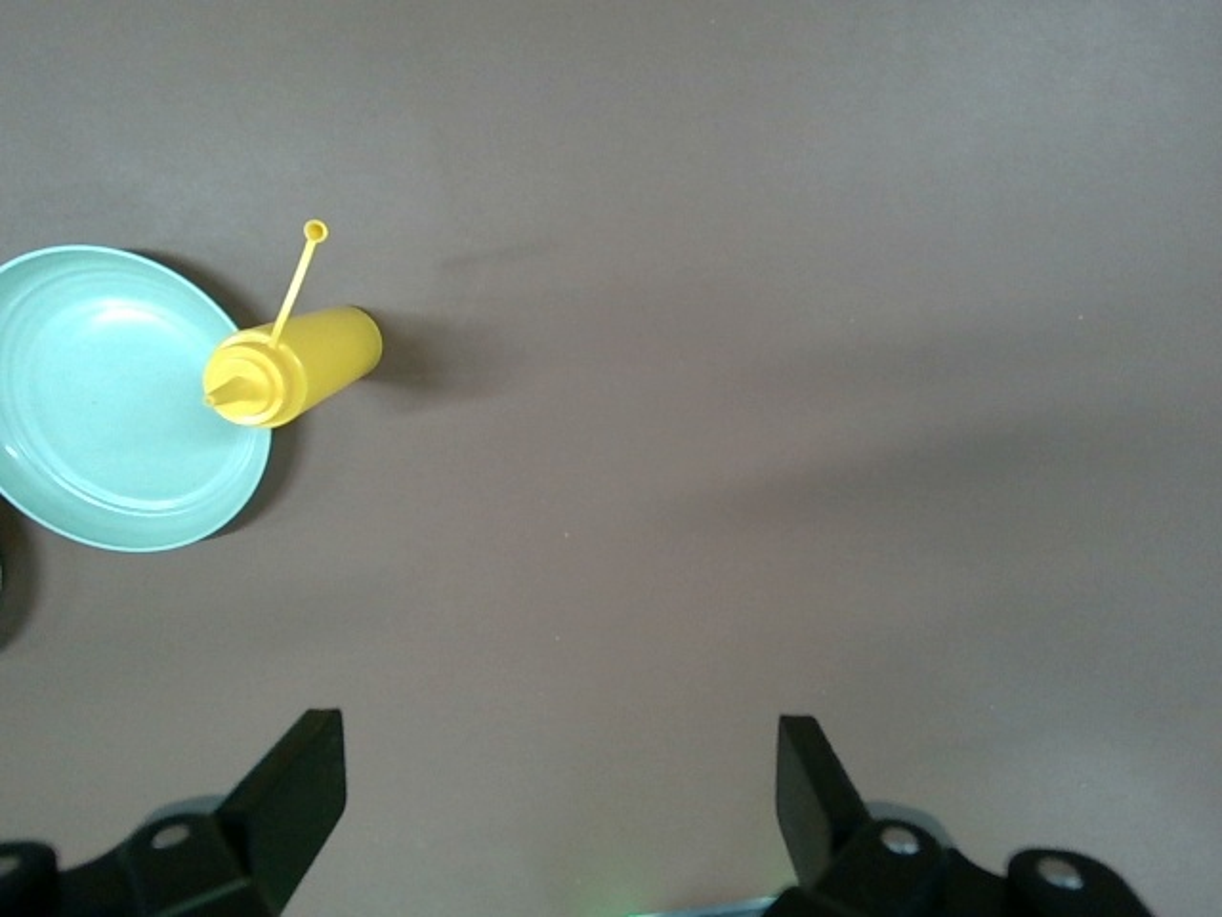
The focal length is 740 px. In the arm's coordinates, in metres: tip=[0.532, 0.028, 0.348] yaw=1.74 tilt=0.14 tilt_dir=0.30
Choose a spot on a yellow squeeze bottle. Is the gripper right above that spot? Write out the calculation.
Yellow squeeze bottle: at (296, 363)
Going straight down, the gripper lands at: (584, 418)
Gap right in the image ≈ -0.134 m
Gap up in the image ≈ 0.056 m
Image right, in the arm's axes = (cos(yaw), sin(yaw)) = (cos(1.74), sin(1.74)) = (-0.168, 0.986)
Image up, in the arm's axes = (-sin(yaw), cos(yaw)) = (-0.986, -0.168)
Move = gap right * image right + gap up * image up = -0.134 * (-0.168, 0.986) + 0.056 * (-0.986, -0.168) = (-0.033, -0.142) m
Goal = tip + move = (0.532, 0.028) + (-0.033, -0.142) = (0.499, -0.114) m
Distance to move = sqrt((-0.033)^2 + (-0.142)^2) = 0.146 m
Lined up (within 0.02 m)? 0.146 >= 0.02, so no
